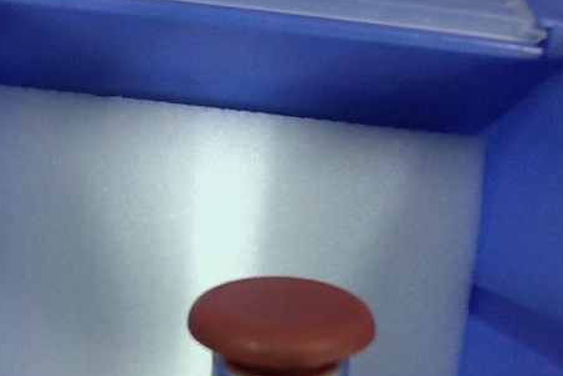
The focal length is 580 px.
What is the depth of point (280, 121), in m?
0.201
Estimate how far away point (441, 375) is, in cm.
21.4
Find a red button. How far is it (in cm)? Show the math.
Position in the image: (282, 329)
Edges: (189, 329), (374, 329)
Apparent size = 374 - 189 = 185 px
Physical size ≈ 4.1 cm
Depth = focal length · physical size / apparent size = 580 · 4.1 / 185 = 12.9 cm
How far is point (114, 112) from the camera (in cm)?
19.9
